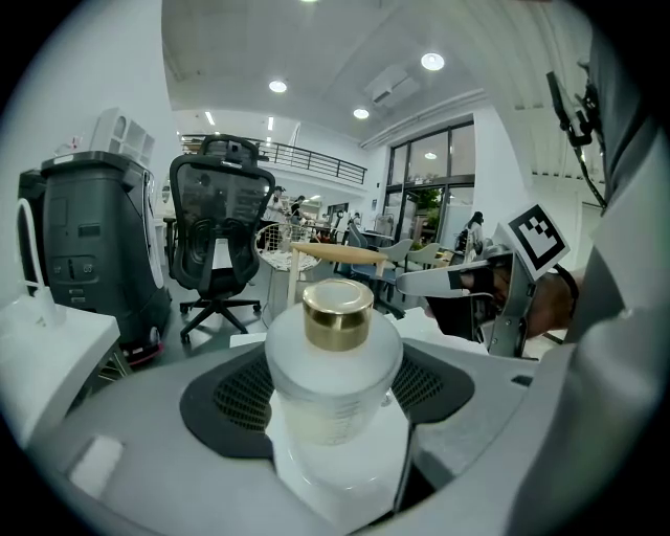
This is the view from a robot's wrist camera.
Kindly provide the distance between the gold cap seen at column 338, row 311 and the spot at column 405, row 197. (Unit: cm)
634 cm
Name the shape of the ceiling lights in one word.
Round
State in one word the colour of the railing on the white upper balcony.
Black
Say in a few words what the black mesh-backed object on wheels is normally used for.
Sitting at a desk
What depth would a depth sensor at the camera report for the spot at column 321, row 287? (Unit: cm)
6 cm
